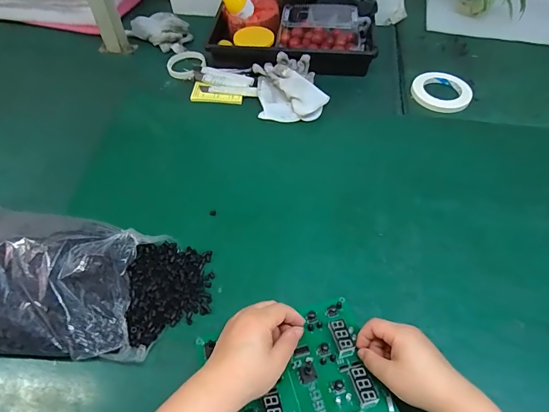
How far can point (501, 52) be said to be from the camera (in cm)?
86.1

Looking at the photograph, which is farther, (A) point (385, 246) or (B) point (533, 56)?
(B) point (533, 56)

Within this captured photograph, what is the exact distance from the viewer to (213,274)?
51.2 cm

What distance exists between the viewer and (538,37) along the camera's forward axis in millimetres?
874

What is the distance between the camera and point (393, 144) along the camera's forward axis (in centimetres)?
68.7

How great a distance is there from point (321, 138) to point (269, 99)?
0.451 ft

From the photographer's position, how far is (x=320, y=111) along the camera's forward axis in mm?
707

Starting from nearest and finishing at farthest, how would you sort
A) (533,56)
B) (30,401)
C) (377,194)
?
(30,401)
(377,194)
(533,56)

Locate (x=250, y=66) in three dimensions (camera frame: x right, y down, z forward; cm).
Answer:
(-5.4, -31.0, 79.7)

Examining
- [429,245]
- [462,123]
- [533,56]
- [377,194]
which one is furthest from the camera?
[533,56]

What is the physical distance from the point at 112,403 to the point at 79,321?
0.10 m

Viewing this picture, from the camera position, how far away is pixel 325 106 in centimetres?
72.2

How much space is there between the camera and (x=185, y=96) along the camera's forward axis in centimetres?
76.9

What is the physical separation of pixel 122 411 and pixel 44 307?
15.4 cm

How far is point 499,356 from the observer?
436 millimetres

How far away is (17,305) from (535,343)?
637 millimetres

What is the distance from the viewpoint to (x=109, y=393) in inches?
16.84

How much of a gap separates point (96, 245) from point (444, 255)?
47.9 centimetres

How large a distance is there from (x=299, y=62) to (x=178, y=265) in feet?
1.64

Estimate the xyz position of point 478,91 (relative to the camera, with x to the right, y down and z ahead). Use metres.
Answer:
(0.434, -0.244, 0.761)

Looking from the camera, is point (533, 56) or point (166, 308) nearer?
point (166, 308)

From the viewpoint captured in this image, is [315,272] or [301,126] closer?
[315,272]

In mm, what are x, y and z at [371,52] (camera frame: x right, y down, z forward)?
(200, -317, 740)
